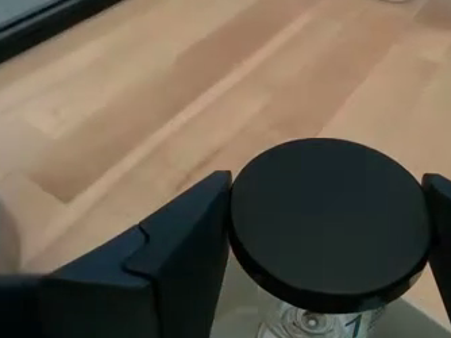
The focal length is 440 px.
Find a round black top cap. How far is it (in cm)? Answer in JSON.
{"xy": [328, 231], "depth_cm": 9.2}
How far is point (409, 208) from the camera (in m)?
0.096
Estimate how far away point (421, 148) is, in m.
0.326
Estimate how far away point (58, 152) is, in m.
0.291
